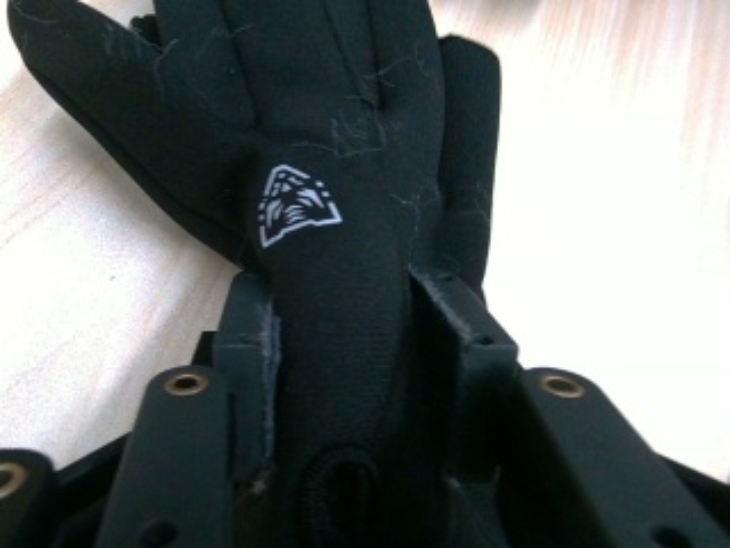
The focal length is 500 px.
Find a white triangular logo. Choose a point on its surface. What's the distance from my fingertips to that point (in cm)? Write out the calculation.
Where the fingertips would meet: pixel (343, 302), depth ≈ 11.2 cm
White triangular logo: pixel (295, 206), depth ≈ 8.8 cm
Ahead = object depth − fingertip depth = 8.8 − 11.2 = -2.4 cm
Right of the fingertips ≈ -1.1 cm
Down from the fingertips ≈ -1.8 cm
Straight-line distance = √(ahead² + right² + down²) = √((-2.4)² + (-1.1)² + (-1.8)²) = 3.2 cm
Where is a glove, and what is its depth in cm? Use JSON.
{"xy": [329, 206], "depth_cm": 8.7}
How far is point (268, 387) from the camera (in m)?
0.075
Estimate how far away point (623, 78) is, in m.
0.172
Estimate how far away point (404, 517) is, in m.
0.079
